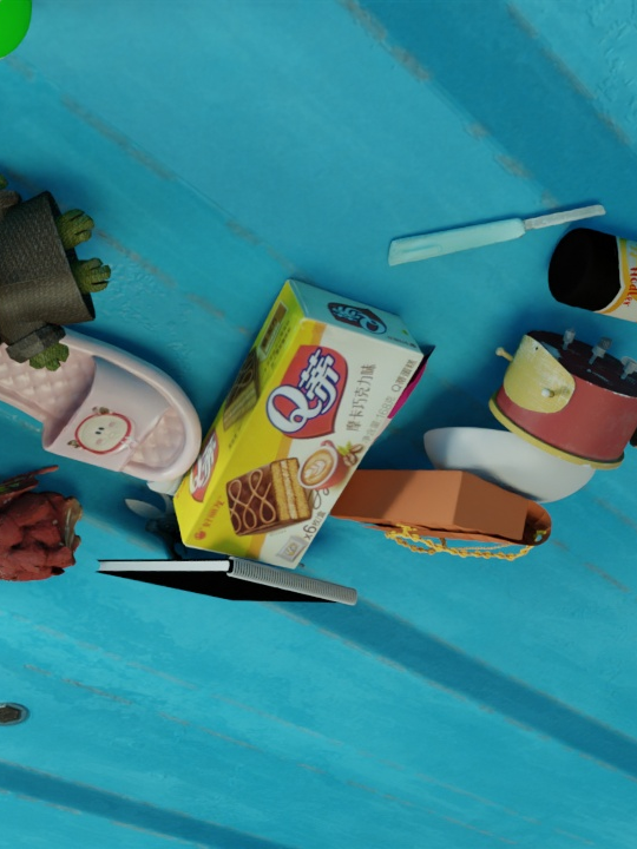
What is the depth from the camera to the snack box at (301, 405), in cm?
87.7
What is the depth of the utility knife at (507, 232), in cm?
81.1
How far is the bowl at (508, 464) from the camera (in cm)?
93.6
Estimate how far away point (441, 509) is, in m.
0.920
